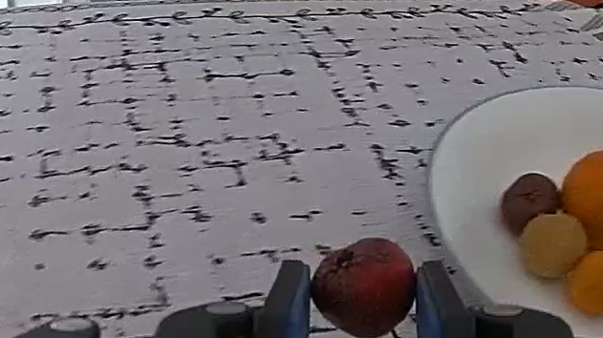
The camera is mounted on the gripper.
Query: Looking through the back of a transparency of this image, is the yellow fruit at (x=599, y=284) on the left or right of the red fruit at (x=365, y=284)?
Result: Left.
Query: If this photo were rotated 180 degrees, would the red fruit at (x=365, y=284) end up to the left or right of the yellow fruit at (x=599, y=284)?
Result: Right.
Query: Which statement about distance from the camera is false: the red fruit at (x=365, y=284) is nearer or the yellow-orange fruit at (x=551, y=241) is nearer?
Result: The yellow-orange fruit is nearer.
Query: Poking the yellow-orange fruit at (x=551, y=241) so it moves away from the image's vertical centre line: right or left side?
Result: Left.
